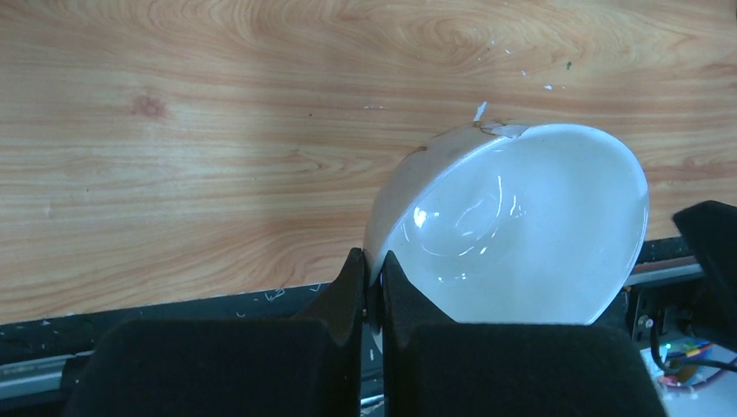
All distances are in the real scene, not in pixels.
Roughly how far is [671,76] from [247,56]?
359 mm

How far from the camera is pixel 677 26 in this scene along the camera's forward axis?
32.2 cm

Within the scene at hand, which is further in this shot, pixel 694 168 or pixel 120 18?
pixel 694 168

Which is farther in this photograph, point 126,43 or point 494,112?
point 494,112

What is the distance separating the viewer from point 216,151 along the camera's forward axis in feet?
0.719

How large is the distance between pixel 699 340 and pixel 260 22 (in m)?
0.522

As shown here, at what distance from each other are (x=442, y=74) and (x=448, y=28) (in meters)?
0.030

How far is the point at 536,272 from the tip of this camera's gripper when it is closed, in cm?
8.6

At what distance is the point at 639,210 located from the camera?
145mm

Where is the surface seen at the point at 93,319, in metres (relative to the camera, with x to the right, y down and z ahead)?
(-0.164, 0.062, 0.215)

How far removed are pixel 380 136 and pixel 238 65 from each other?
3.78 inches

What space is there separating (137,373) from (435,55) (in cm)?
26.0

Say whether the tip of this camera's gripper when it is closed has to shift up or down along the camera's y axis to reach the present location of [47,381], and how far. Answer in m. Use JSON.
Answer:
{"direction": "down", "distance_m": 0.079}

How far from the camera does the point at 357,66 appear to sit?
0.237m

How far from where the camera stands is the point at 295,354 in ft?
0.112

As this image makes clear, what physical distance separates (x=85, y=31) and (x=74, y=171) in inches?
2.83

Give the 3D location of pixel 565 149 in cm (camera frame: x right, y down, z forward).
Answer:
(7.3, -2.4, 14.3)

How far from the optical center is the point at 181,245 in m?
0.222

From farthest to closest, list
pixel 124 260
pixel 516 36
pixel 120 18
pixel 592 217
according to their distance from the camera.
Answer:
pixel 516 36, pixel 124 260, pixel 120 18, pixel 592 217

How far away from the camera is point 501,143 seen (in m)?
0.112

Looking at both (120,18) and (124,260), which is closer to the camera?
(120,18)

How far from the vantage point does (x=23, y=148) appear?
18.8 centimetres

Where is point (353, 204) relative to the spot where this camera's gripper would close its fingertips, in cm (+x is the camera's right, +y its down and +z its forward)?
(-1.4, -2.4, 10.5)

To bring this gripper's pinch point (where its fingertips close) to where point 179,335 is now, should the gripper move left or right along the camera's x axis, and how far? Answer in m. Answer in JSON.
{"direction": "left", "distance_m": 0.017}

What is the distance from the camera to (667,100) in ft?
1.098

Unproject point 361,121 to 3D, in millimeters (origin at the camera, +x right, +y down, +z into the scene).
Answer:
(-8, -59, 245)

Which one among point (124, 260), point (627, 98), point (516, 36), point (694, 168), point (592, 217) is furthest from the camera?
point (694, 168)
